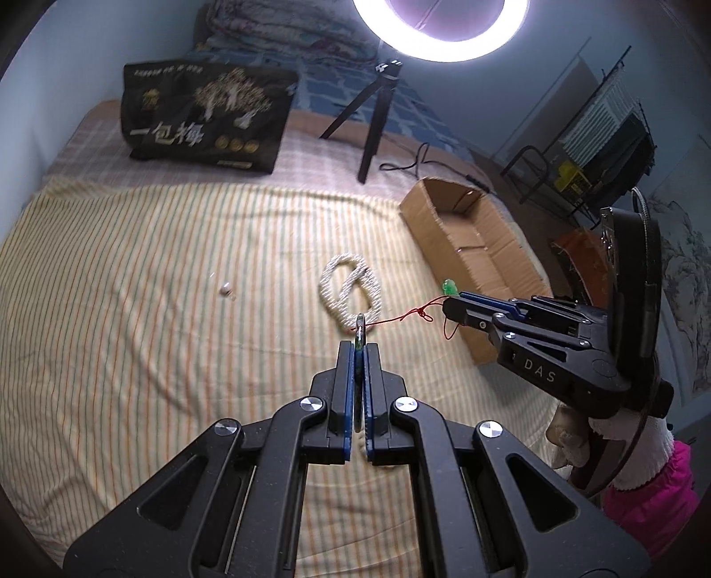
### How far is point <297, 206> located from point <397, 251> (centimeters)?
That's roughly 14.0 cm.

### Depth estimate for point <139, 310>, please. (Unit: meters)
That's 0.190 m.

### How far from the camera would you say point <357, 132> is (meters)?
That's 0.510 m.

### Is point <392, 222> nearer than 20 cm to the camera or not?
No.

